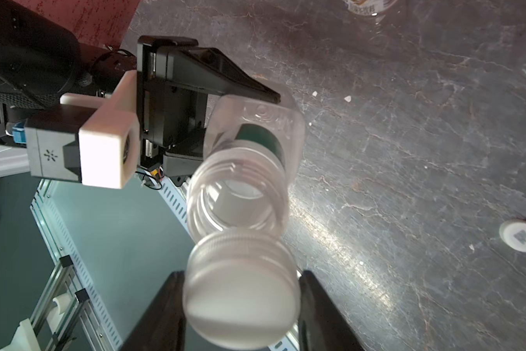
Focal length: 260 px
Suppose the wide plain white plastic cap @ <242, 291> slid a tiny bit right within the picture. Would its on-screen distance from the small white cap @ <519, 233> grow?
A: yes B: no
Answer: B
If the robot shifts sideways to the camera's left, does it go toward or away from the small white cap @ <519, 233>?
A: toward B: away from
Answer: B
